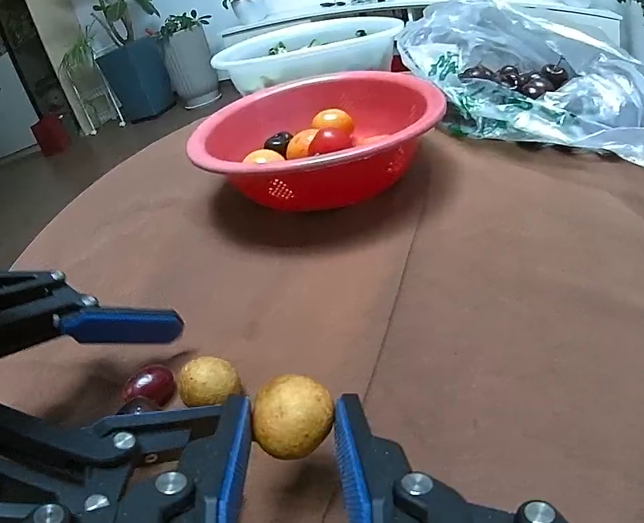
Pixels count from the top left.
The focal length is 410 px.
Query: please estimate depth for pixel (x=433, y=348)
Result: approx. 18cm
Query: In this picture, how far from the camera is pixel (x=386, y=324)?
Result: approx. 20cm
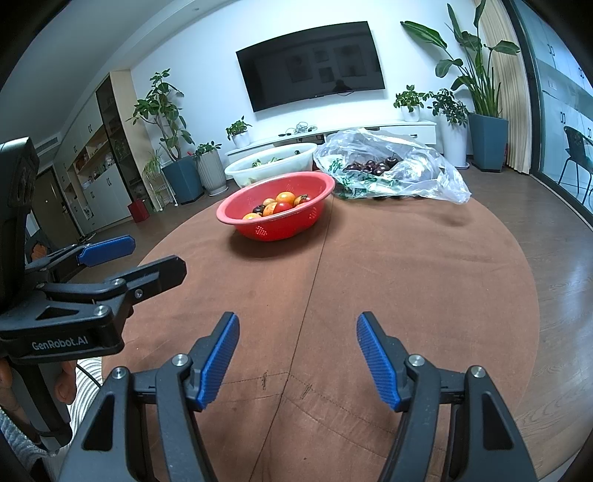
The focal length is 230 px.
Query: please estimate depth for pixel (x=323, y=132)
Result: approx. 182cm
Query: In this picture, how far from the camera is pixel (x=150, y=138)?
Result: approx. 228cm
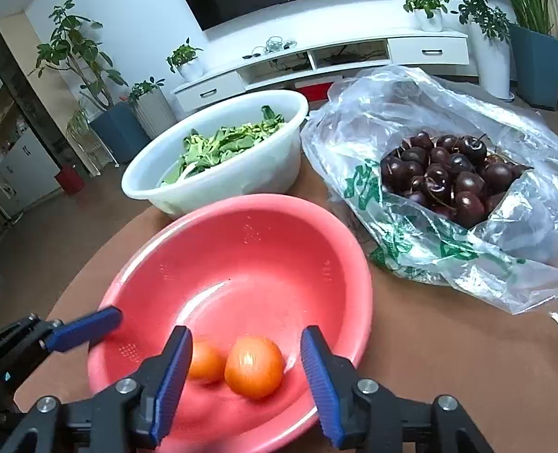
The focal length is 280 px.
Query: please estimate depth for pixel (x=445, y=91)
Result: approx. 18cm
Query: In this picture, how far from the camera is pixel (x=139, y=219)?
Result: approx. 40cm
